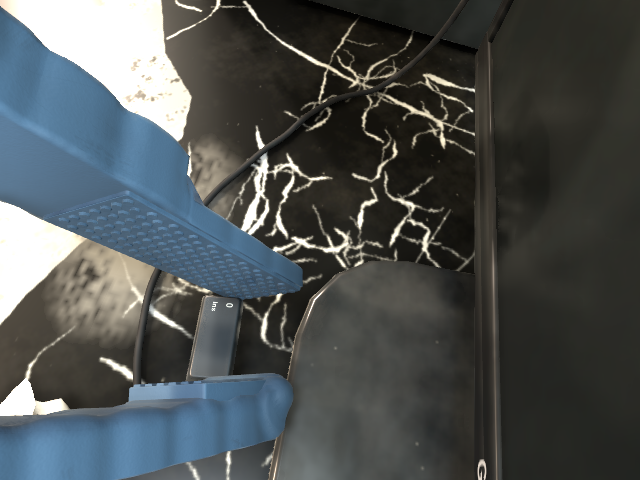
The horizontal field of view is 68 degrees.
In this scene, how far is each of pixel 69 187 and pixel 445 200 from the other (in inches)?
8.27

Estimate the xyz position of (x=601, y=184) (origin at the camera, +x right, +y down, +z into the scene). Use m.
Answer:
(0.074, -0.015, 0.126)

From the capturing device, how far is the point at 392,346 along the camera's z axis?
0.734 ft

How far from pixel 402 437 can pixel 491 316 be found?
0.229 feet

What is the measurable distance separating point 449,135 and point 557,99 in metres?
0.144

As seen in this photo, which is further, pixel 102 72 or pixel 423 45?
pixel 423 45

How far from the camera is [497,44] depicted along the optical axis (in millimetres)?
237

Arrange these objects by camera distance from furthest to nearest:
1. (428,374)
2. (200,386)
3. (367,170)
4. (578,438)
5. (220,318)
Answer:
1. (367,170)
2. (428,374)
3. (220,318)
4. (200,386)
5. (578,438)

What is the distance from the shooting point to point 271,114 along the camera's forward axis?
296 mm

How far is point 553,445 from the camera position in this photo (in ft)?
0.411

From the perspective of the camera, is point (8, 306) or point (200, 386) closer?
point (200, 386)

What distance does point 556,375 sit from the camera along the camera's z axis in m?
0.130

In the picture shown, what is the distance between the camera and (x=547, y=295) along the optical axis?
0.469 feet

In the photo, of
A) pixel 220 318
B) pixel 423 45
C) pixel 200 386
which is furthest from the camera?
pixel 423 45

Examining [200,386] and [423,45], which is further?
[423,45]

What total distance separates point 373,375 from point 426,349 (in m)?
0.029

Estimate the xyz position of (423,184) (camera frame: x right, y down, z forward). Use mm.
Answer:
(61, -33, 284)

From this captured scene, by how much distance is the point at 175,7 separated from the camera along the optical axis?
1.088 ft

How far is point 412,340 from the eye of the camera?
0.742 ft

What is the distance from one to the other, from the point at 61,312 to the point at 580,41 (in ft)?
0.780

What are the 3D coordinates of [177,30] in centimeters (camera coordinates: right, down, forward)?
(-9.6, -14.1, 32.1)

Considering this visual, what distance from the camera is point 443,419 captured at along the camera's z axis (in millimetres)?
211

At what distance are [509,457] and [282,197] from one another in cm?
17.1
